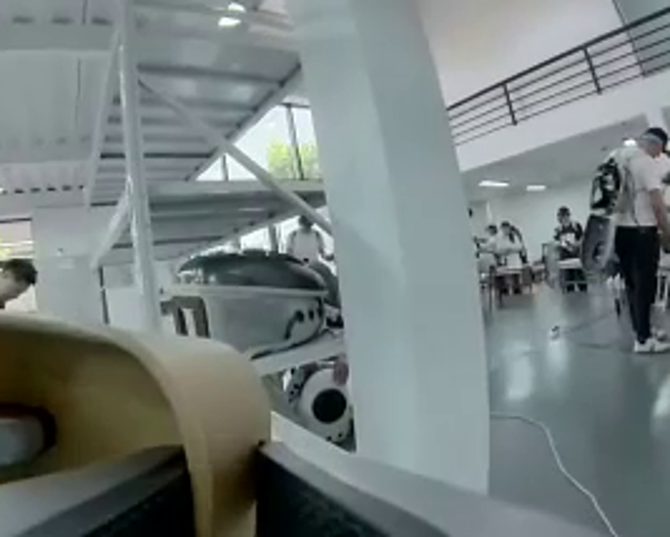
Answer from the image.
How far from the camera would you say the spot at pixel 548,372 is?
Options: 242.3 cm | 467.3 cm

242.3 cm

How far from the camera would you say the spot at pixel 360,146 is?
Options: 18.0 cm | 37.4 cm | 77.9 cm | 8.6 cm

77.9 cm

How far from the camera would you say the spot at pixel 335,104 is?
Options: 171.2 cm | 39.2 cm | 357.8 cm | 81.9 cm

81.9 cm

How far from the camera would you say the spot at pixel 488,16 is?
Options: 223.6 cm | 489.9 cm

489.9 cm

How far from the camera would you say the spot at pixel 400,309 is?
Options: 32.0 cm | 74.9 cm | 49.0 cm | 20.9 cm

74.9 cm

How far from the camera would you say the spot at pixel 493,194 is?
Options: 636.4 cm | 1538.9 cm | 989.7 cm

636.4 cm

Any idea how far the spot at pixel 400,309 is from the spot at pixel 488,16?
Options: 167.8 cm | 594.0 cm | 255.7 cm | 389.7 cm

594.0 cm

